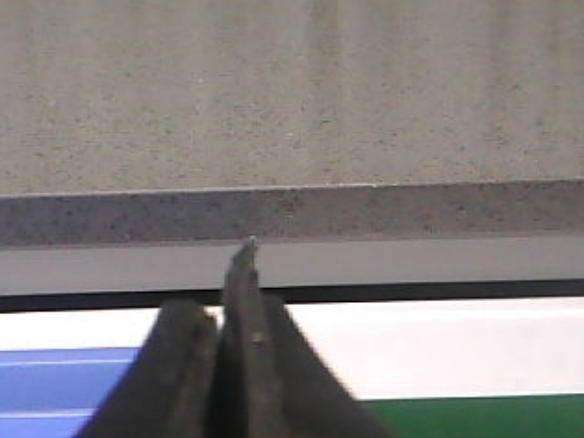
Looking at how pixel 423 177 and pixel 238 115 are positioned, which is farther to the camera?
pixel 238 115

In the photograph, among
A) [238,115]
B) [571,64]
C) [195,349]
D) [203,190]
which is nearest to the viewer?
[195,349]

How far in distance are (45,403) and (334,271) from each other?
0.686 ft

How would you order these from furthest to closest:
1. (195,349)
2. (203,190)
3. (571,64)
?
(571,64) → (203,190) → (195,349)

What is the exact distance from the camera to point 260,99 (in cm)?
70.8

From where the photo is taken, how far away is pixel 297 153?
2.059 feet

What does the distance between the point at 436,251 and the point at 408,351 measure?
0.071m

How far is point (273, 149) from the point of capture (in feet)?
2.078

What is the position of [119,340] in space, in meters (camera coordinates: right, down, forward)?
(-0.113, 0.079, 0.597)

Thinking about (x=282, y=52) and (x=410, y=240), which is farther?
(x=282, y=52)

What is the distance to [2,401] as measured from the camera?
534 millimetres

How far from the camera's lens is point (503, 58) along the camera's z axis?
2.547 ft

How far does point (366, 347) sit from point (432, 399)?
0.140m

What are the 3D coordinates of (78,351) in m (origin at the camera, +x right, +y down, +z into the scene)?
(-0.126, 0.078, 0.541)

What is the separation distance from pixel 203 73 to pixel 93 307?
0.748 feet

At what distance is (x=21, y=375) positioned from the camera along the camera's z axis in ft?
1.737

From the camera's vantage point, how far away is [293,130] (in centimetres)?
65.9

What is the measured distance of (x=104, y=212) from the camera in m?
0.588

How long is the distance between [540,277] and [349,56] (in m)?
0.256

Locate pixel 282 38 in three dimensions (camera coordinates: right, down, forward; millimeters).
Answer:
(-8, -165, 827)

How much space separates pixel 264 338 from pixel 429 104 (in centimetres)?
61.3

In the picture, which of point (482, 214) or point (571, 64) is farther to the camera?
point (571, 64)

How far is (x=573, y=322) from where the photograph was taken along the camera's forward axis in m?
0.627
